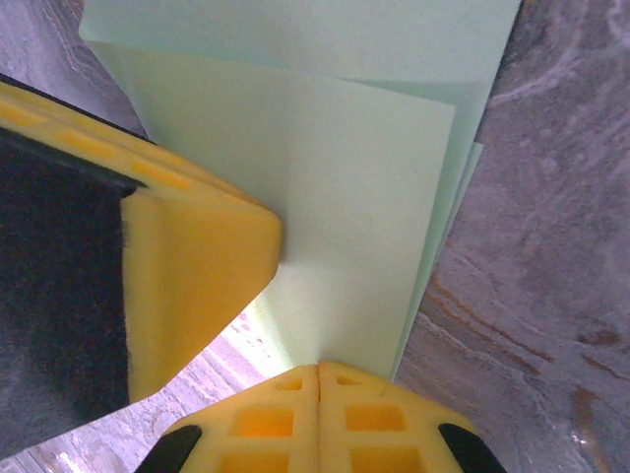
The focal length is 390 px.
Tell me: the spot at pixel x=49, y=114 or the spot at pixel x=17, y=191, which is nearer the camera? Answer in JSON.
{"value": "spot at pixel x=17, y=191"}
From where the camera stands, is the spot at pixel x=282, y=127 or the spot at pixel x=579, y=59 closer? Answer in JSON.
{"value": "spot at pixel x=579, y=59"}
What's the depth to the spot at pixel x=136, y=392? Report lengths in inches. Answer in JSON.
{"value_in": 2.4}
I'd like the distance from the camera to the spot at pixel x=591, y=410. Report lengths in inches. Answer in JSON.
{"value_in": 2.6}
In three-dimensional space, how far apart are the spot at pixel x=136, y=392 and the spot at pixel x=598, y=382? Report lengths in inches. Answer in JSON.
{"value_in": 3.0}
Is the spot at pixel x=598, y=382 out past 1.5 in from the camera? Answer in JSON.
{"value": true}
